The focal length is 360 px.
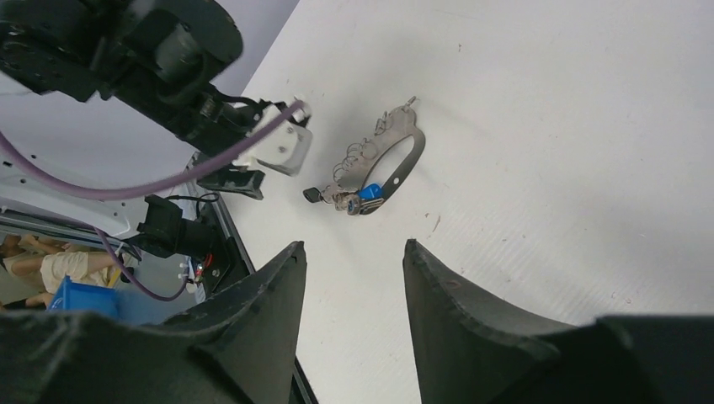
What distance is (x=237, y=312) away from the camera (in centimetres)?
7.8

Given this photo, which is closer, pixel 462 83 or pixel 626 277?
pixel 626 277

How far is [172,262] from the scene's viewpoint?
0.752m

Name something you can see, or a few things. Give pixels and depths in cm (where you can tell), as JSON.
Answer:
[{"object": "blue tag", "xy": [369, 192], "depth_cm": 43.6}, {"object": "keyring", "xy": [404, 174]}]

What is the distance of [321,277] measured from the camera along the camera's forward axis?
45.4 centimetres

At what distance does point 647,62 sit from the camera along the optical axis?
0.944 ft

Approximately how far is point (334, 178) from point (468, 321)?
43.2 cm

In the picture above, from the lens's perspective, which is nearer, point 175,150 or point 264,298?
point 264,298

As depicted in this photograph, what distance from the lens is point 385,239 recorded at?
0.406m

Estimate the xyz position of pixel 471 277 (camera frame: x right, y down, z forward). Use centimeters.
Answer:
(10.3, 6.5, 32.6)

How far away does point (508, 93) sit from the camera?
363 millimetres

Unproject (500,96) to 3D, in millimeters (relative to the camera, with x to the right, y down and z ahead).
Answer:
(145, -111, 367)

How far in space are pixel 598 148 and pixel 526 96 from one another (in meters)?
0.087

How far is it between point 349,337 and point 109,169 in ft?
2.328

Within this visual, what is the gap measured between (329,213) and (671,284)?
1.139 ft

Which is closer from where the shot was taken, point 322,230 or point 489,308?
point 489,308

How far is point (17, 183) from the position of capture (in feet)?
1.426

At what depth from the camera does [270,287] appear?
95mm
